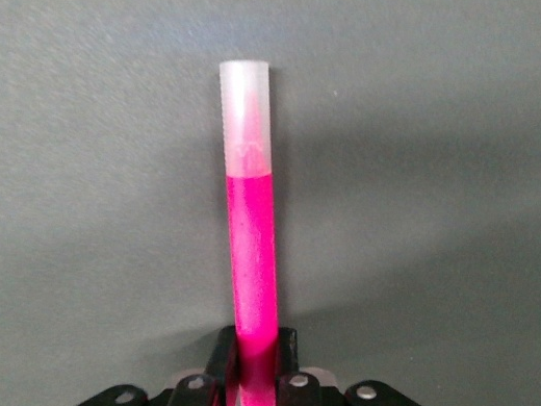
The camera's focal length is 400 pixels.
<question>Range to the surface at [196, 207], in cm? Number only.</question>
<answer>14.9</answer>
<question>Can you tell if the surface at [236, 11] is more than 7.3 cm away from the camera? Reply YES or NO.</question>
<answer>YES</answer>
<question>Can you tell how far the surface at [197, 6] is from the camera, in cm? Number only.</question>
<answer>13.4</answer>
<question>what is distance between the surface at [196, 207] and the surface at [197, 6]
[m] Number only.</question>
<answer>0.067</answer>
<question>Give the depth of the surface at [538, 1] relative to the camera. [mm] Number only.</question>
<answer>136</answer>
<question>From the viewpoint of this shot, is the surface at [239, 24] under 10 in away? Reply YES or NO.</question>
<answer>YES</answer>
